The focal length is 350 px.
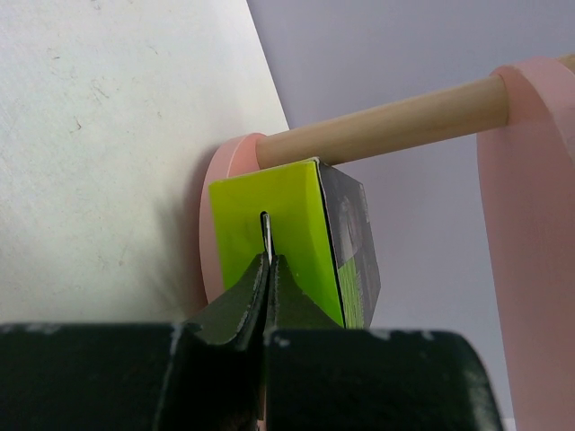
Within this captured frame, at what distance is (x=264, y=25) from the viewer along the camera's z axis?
0.384 m

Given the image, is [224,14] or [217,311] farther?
[224,14]

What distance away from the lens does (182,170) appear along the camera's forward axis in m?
0.203

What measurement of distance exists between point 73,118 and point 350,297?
0.141 m

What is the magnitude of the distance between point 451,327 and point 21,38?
0.630 metres

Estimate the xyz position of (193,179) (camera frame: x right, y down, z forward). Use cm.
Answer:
(-5.5, -2.4, 21.2)

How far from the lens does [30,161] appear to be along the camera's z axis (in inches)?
4.69

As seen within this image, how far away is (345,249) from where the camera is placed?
6.81 inches

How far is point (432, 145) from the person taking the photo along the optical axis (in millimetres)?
423

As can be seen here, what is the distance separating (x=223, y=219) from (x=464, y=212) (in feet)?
1.315

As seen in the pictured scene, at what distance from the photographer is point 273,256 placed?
13.9cm

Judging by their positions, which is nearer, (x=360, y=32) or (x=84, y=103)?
(x=84, y=103)

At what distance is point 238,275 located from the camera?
0.517ft

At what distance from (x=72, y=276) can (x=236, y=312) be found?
78 millimetres

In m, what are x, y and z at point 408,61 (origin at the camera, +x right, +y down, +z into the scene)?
(0.133, -0.172, 0.381)

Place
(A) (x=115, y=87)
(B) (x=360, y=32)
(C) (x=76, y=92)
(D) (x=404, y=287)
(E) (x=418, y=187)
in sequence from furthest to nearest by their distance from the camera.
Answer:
(D) (x=404, y=287) > (E) (x=418, y=187) > (B) (x=360, y=32) > (A) (x=115, y=87) > (C) (x=76, y=92)

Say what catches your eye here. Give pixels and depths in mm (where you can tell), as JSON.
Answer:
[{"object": "pale wooden post", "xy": [382, 124], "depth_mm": 210}, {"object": "shelf", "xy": [221, 176]}, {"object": "black-and-lime pack", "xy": [241, 214], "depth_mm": 154}]

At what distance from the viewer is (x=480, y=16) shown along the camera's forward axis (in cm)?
35.2
